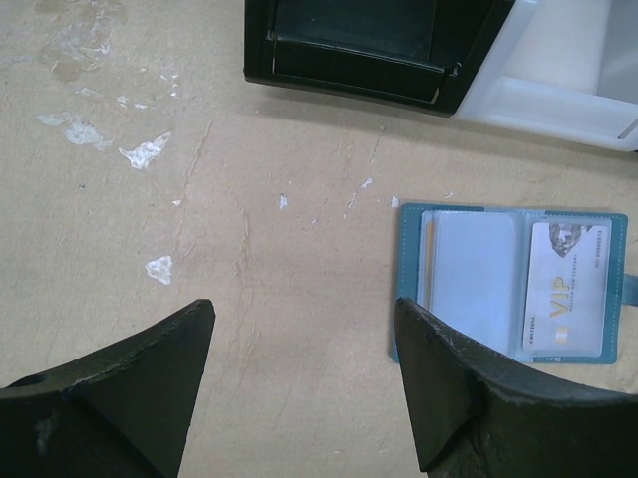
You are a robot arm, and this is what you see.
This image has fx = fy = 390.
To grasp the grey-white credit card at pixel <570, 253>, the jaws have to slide right.
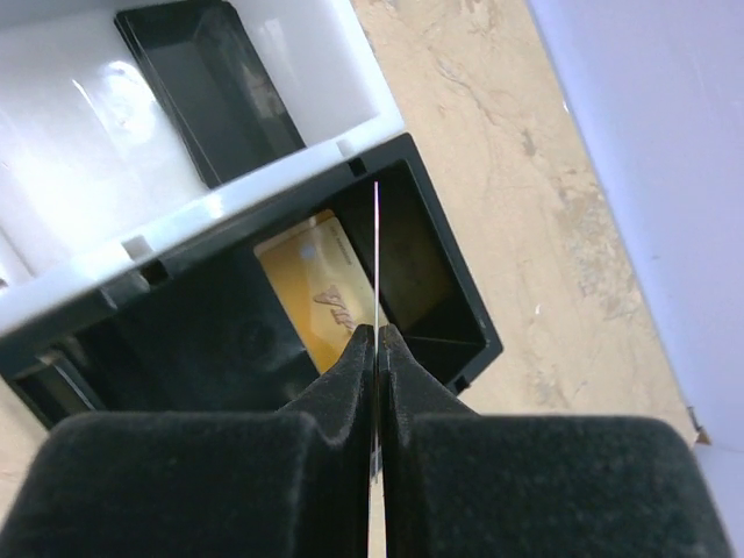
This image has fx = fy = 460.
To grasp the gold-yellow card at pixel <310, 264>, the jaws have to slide left.
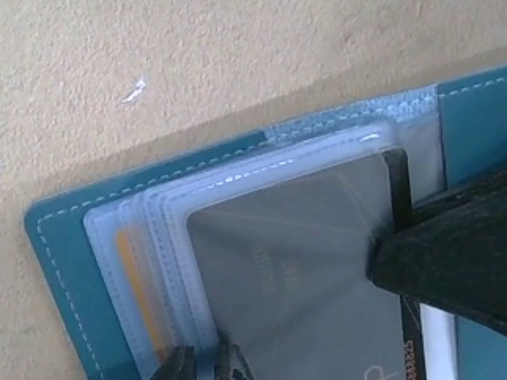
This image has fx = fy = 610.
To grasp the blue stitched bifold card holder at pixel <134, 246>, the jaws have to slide left.
